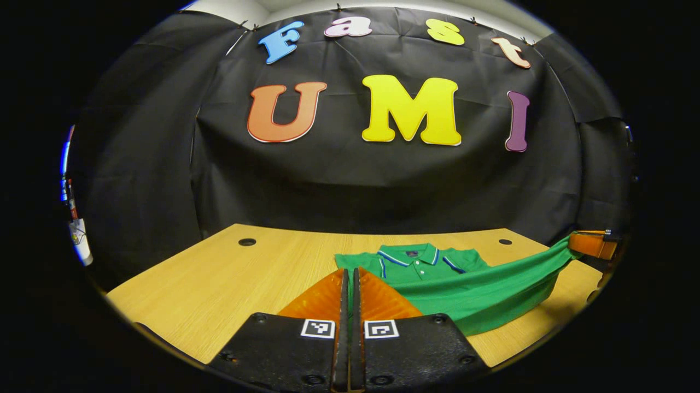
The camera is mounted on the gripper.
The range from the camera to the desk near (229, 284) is 23.1 centimeters.
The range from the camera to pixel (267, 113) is 48.9 centimeters.
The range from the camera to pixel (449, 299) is 20.2 centimeters.
